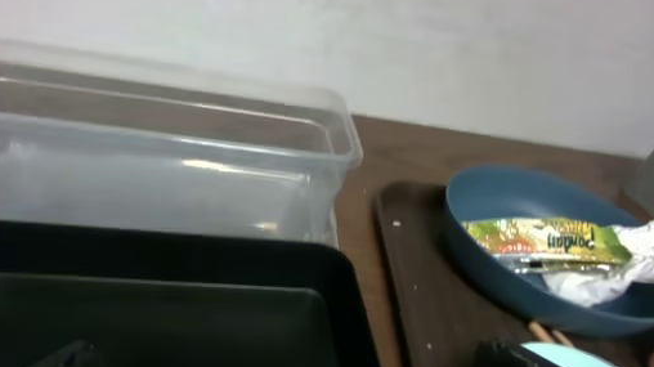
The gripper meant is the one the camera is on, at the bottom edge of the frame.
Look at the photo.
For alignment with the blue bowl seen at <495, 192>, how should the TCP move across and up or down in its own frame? right by 22.1 cm and down by 10.2 cm
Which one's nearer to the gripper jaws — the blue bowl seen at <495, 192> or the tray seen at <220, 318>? tray
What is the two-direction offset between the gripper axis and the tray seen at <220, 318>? left by 4.6 cm and down by 12.1 cm
